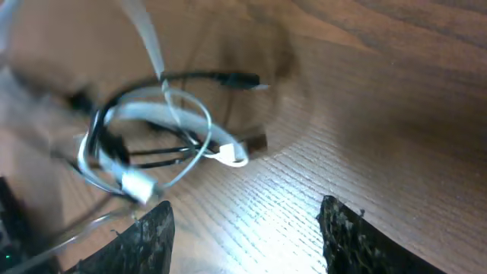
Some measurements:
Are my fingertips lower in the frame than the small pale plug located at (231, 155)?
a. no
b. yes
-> b
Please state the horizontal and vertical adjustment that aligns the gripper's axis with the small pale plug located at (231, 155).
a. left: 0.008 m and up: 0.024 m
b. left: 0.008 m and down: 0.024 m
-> b
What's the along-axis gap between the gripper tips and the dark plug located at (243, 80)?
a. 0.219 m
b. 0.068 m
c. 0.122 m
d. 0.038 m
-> c
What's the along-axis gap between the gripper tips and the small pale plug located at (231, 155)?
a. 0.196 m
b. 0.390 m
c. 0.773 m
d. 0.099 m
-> d
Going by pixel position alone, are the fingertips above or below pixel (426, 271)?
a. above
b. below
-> a
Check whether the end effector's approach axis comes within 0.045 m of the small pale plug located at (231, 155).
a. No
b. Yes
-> b
